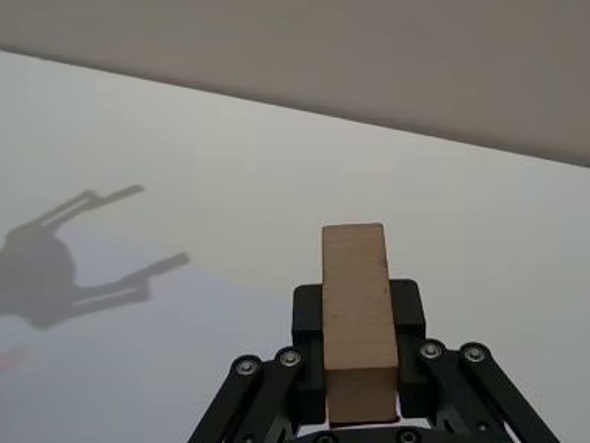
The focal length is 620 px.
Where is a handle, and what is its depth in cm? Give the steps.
Location: (357, 315)
Opposite edges: (321, 326), (396, 322)
Apparent size = √((396 − 321)² + (326 − 322)²) = 75 px
Physical size ≈ 1.8 cm
Distance from the camera = focal length × physical size / apparent size = 620 × 1.8 / 75 = 14.9 cm
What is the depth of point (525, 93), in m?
0.422
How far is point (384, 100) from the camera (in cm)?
47.7
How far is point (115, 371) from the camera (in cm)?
30.0
